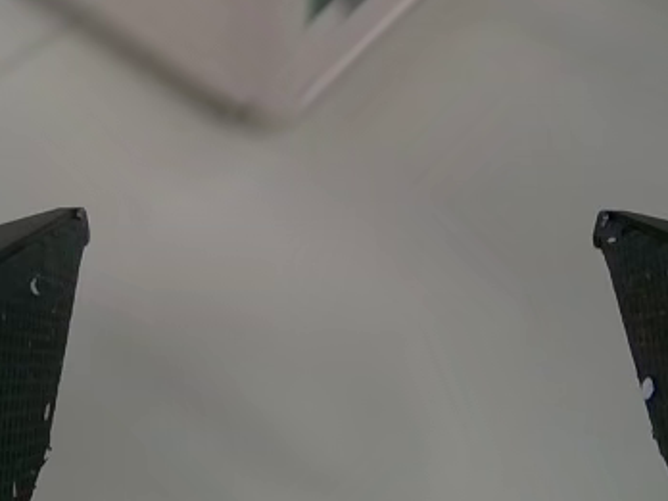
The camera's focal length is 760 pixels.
**Question:** Which is nearer in depth, pixel <227, 98> or pixel <14, 496>?
**Answer:** pixel <14, 496>

**Question:** Based on this photo, what's the distance between pixel <14, 496> and pixel <83, 41>?
**Answer:** 26.5 cm

**Question:** From the camera's point of view, how much farther is pixel <296, 85> than pixel <25, 402>?
**Answer:** 19.3 cm

**Question:** Which is farther out, pixel <0, 77> or pixel <50, 292>?
**Answer:** pixel <0, 77>

**Question:** Pixel <227, 98> is how far from pixel <50, 292>?
**Answer:** 20.4 cm

